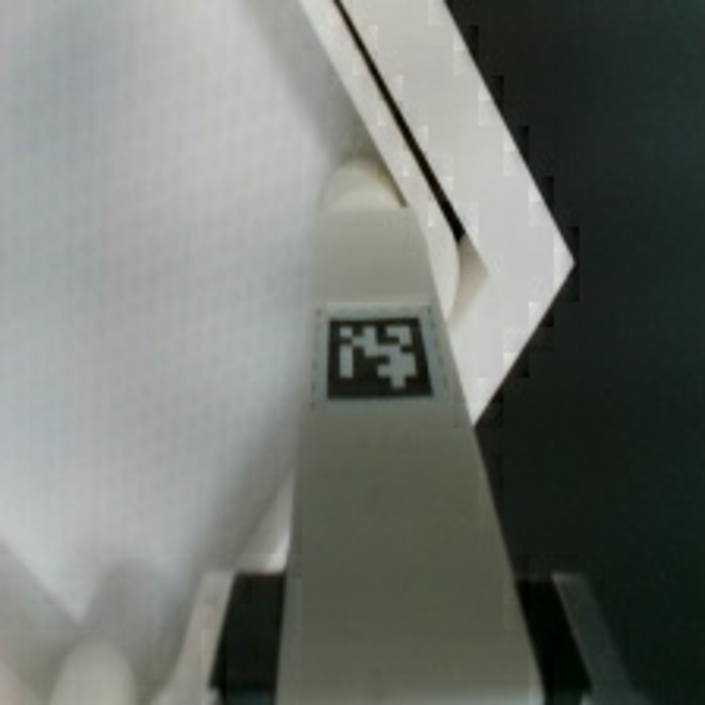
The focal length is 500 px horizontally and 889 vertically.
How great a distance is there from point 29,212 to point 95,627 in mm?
102

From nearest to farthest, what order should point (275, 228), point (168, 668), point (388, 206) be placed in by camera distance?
point (388, 206)
point (275, 228)
point (168, 668)

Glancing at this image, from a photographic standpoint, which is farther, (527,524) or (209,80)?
(527,524)

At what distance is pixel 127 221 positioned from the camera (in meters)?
0.176

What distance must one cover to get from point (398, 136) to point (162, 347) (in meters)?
0.100

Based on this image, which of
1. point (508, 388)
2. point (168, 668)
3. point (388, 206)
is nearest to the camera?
point (388, 206)

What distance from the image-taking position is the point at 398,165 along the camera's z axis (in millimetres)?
150

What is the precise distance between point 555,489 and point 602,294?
0.050 meters

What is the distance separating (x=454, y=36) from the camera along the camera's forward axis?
0.141 metres

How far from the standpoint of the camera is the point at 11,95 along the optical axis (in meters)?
0.165

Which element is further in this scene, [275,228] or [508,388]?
[508,388]

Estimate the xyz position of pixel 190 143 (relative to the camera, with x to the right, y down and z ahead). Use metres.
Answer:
(-0.057, -0.039, 0.171)

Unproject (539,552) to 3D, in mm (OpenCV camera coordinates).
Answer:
(80, 51, 218)

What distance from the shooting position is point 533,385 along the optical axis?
0.654ft

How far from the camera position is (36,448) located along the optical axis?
0.637 ft

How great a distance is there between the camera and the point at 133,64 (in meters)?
0.165

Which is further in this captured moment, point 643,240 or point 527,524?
point 527,524

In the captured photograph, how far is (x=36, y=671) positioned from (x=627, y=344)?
0.824ft

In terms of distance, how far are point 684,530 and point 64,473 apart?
0.857 ft

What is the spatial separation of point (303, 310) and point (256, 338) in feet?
0.063

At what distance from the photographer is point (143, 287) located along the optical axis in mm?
182

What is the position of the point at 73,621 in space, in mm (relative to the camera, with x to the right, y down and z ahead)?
(-121, 66, 212)

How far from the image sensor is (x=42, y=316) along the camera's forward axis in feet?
0.599
